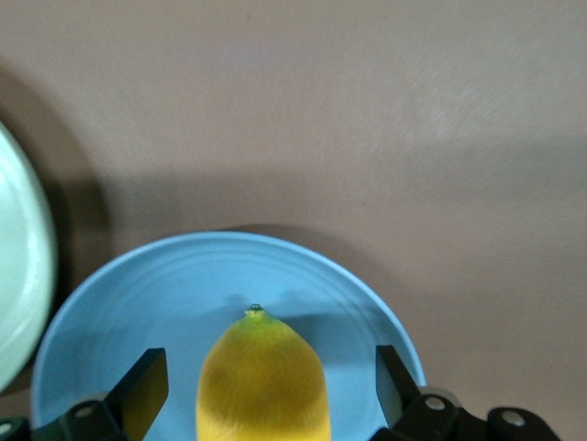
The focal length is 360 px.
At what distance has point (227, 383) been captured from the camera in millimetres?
142

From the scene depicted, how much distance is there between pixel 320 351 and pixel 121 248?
12.0 centimetres

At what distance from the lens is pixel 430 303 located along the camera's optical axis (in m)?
0.194

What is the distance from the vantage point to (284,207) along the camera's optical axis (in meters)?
0.185

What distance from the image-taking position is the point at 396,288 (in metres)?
0.193

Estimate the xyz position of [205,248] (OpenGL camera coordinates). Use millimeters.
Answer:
(-43, -13, -172)

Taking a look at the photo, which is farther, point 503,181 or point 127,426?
point 503,181

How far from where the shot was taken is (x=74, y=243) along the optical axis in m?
0.189

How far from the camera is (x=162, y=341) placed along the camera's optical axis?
0.191 metres

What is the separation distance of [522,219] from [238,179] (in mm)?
150

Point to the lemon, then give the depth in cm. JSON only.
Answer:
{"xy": [262, 378], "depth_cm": 14.1}

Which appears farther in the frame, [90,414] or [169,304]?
[169,304]

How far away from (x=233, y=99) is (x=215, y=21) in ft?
0.121

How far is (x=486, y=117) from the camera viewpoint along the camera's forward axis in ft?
0.575

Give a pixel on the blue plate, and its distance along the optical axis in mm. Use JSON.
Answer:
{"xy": [119, 312], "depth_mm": 182}

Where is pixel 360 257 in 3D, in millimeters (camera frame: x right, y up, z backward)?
(35, -19, -190)

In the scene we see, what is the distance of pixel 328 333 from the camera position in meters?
0.186

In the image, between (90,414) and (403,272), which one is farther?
(403,272)

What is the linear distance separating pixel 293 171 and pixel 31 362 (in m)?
0.182
